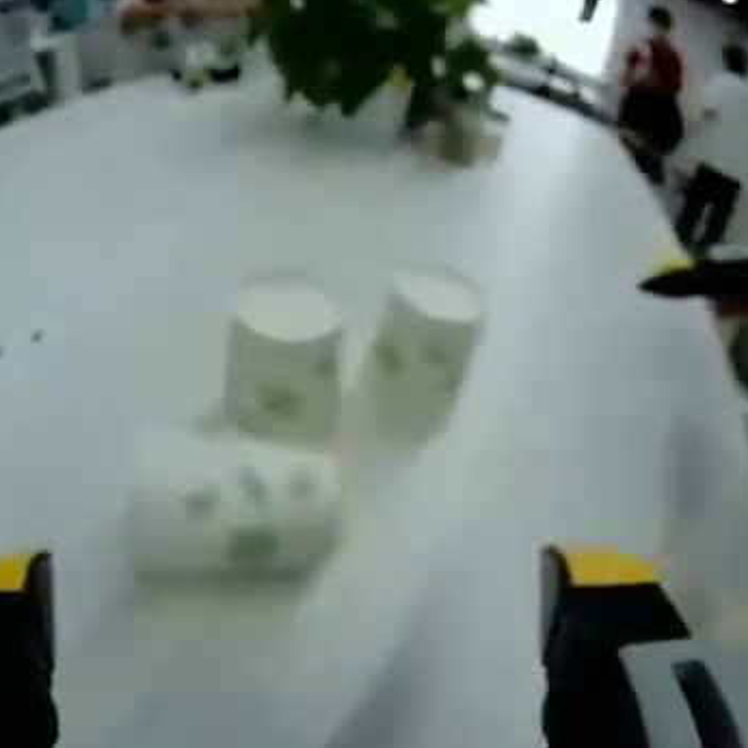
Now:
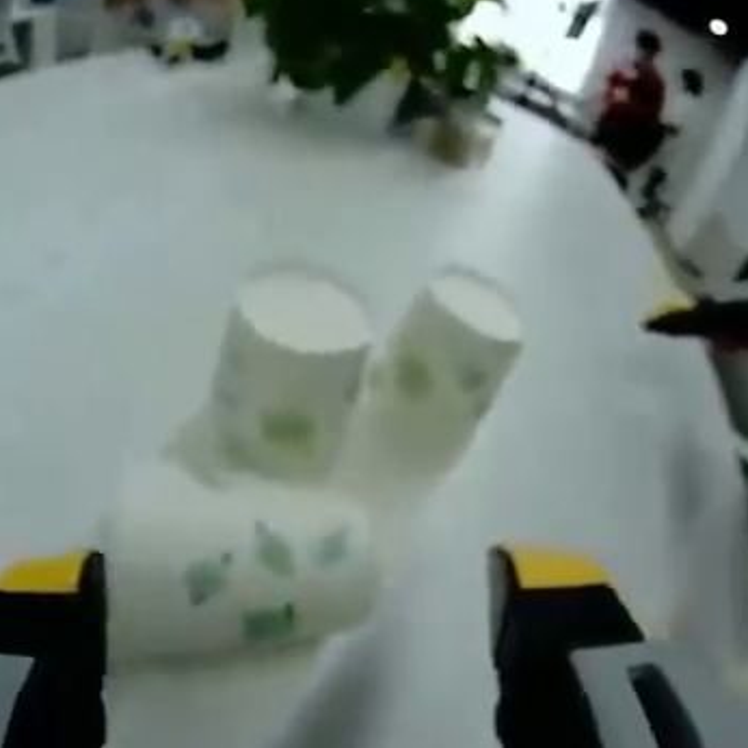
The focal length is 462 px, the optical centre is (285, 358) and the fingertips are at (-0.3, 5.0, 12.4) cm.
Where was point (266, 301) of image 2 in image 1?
[260, 303]
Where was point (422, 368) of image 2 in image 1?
[394, 349]
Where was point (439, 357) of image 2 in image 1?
[408, 339]
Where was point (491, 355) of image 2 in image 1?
[452, 335]
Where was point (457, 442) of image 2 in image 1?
[438, 413]
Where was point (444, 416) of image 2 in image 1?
[418, 389]
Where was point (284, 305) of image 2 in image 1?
[271, 305]
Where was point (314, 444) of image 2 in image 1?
[303, 413]
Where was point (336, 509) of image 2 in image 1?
[310, 456]
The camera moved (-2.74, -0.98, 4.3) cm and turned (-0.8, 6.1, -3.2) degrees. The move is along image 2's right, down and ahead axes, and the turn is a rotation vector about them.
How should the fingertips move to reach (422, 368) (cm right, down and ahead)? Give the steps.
In image 1: (394, 349)
Lens distortion: small
With the camera's turn undone = (394, 349) rotated by (0.8, -6.1, 3.2) degrees = (344, 347)
Parallax in x = 344 - 422 = -78 px
Pixels from centre = 344 - 285 = 59 px
Depth = (focal length × move right - pixels from centre × move ahead) / parallax = (462 × (-2.74) - 59 × 4.3) / (-78) = (-1265.88 - 253.7) / (-78) = -1519.58 / (-78) = 19.5 cm
Right of the camera ≈ 6.0 cm
Down from the camera ≈ 0.4 cm
From the fingertips = (right, down, depth) - fingertips = (6.0, 0.4, 19.5) - (-0.3, 5.0, 12.4) = (6.3, -4.6, 7.1) cm
Is that point where the fingertips would close? no
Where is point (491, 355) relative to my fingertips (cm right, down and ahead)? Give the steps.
In image 1: (452, 335)
Lens distortion: too large to triangulate
Depth ≈ 17.5 cm
Right of the camera ≈ 8.4 cm
Down from the camera ≈ -0.1 cm
From the fingertips = (right, down, depth) - fingertips = (8.4, -0.1, 17.5) - (-0.3, 5.0, 12.4) = (8.7, -5.1, 5.1) cm
Is that point where the fingertips would close? no
